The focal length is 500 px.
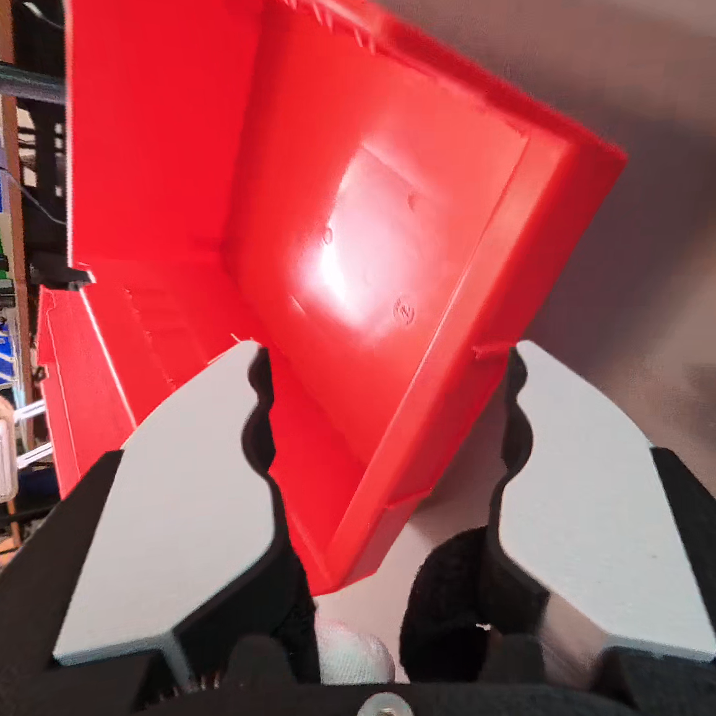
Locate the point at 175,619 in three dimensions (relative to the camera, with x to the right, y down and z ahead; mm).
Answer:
(-23, 33, 63)

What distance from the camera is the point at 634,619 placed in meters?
0.059

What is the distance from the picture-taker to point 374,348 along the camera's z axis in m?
0.266

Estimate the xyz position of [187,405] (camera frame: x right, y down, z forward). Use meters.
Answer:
(-0.034, 0.010, 0.103)

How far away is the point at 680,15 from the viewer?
143mm

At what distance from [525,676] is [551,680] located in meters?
0.016

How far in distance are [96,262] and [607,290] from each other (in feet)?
1.125

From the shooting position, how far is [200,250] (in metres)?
0.411

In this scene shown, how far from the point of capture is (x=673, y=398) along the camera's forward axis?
0.490 feet

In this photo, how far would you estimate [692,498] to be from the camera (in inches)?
2.94

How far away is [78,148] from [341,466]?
0.254m

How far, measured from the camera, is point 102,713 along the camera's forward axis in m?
0.054

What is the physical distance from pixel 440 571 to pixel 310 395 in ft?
0.682

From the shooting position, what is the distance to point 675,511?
0.073 meters

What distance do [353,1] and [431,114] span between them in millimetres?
131

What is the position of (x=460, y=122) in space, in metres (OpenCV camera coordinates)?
(0.044, -0.096, 0.209)

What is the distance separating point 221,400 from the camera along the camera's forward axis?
0.104m

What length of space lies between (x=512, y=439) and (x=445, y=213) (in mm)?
143
